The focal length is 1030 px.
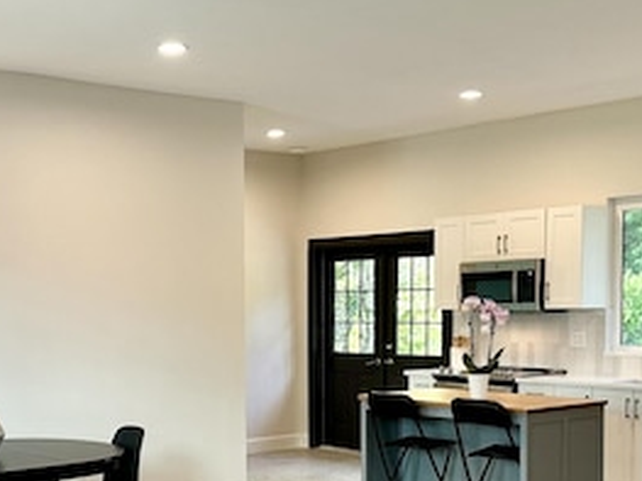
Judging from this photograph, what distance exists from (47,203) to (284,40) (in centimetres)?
181

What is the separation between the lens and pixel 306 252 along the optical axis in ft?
32.4

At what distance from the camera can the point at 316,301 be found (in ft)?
32.4

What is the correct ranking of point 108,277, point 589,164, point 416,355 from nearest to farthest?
point 108,277, point 589,164, point 416,355

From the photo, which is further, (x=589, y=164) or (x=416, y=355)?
(x=416, y=355)

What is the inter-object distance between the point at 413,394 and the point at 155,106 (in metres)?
2.51

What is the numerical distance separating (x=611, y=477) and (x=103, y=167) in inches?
155

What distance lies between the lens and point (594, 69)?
6.54m

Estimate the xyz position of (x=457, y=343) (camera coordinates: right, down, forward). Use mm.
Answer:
(950, 732, 7399)

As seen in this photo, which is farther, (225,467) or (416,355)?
(416,355)

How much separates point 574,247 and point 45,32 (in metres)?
4.01

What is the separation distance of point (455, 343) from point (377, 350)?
77.7 inches

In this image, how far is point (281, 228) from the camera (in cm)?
979

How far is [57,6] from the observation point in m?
4.80

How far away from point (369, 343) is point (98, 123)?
3.89 meters

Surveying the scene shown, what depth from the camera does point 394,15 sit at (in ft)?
17.0

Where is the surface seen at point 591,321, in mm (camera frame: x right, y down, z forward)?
(1937, 601, 7725)

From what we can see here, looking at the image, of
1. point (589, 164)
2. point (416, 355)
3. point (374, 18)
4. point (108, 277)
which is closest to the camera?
point (374, 18)

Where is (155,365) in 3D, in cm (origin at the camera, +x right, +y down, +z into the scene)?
(-110, 82, 676)

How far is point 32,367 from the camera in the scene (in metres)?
6.11

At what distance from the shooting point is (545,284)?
302 inches

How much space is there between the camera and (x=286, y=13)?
5.06m
